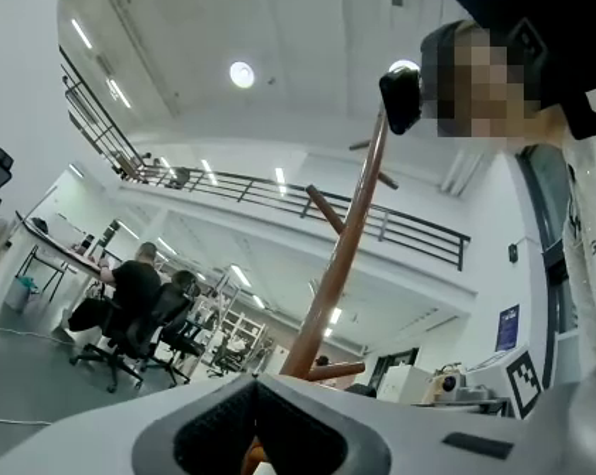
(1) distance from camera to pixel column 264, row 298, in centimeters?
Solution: Roughly 587.0 cm from the viewpoint.
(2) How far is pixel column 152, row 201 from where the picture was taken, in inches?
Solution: Roughly 165.6 in from the viewpoint.
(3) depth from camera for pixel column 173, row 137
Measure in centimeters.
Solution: About 604.1 cm from the camera.
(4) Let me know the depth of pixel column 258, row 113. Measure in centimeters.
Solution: Estimated at 547.6 cm.
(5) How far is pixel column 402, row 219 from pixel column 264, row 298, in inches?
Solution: Estimated: 161.5 in.
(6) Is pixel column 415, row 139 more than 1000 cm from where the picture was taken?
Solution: no
